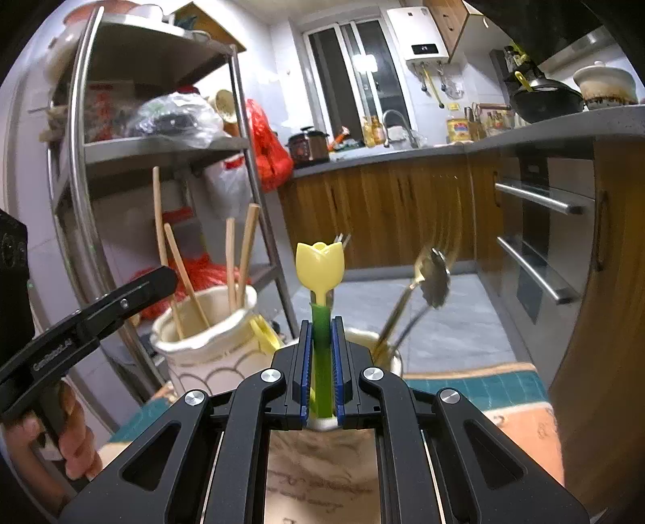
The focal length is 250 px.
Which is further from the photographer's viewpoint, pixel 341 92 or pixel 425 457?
pixel 341 92

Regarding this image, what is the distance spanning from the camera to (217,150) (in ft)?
1.857

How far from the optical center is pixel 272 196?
1.528 m

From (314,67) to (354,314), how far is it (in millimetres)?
2098

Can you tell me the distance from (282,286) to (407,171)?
0.960m

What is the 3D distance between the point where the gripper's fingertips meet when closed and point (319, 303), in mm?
22

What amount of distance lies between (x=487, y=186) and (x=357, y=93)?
1446 millimetres

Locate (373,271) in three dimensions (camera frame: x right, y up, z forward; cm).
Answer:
(32.4, -3.6, 158.0)

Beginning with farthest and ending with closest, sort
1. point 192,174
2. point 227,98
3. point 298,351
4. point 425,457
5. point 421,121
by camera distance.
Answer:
1. point 421,121
2. point 227,98
3. point 192,174
4. point 298,351
5. point 425,457

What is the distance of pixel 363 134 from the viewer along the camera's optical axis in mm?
1795

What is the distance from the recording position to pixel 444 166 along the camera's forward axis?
1.193 metres

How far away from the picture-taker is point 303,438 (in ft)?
0.337

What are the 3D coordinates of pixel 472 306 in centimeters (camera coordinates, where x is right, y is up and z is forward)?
(75.6, -20.1, 108.4)

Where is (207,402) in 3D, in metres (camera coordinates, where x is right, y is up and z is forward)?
(-0.036, -0.042, 0.063)

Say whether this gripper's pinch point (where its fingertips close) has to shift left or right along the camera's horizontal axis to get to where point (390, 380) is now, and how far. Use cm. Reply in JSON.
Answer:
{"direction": "right", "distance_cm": 2.2}

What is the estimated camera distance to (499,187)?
685 millimetres

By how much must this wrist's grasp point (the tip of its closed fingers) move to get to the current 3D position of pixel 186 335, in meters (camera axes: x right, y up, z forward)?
(-0.106, -0.016, 0.035)

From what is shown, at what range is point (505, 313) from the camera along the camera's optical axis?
2.715 ft

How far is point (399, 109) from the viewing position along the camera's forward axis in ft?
5.526

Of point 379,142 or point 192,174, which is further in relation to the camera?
point 379,142

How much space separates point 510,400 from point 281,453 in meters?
0.191

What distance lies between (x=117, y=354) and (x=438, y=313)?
1254 mm

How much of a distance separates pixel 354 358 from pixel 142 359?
0.454m

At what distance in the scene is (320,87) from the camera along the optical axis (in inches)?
70.28

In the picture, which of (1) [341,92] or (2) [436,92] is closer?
(2) [436,92]

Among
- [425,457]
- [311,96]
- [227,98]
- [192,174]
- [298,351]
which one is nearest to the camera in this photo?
[425,457]

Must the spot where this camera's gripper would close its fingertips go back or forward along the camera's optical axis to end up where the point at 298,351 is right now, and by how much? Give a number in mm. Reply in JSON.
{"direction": "back", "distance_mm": 35}
